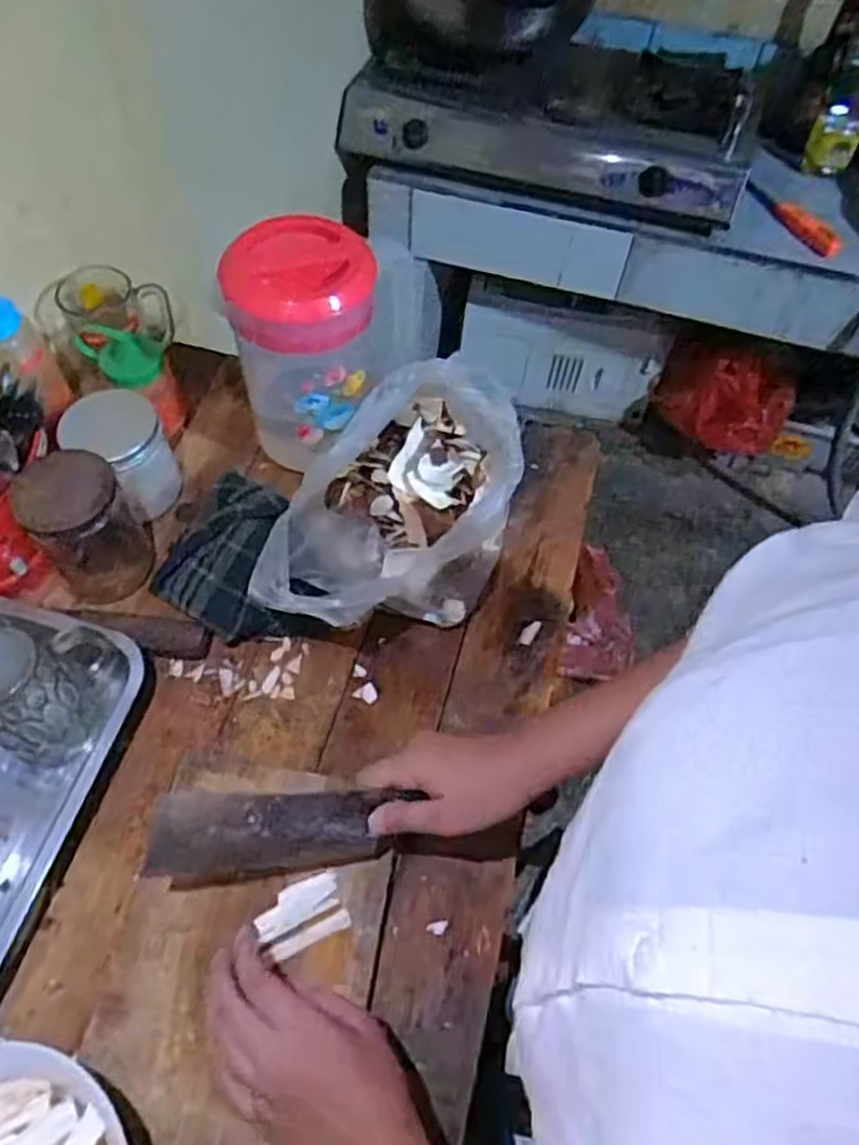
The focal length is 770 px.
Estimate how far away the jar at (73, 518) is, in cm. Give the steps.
Edge pixels: (34, 460), (135, 592)
True size ≈ 14.7 cm
Size in pixels = sqrt((135 - 34)^2 + (592 - 460)^2) = 166 px
Depth = focal length * true size / size in pixels = 770 * 14.7 / 166 = 68.2 cm
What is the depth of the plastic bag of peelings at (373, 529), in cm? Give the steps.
Edge pixels: (459, 358), (325, 624)
True size ≈ 26.3 cm
Size in pixels = sqrt((459 - 325)^2 + (624 - 358)^2) = 298 px
Depth = focal length * true size / size in pixels = 770 * 26.3 / 298 = 68.0 cm
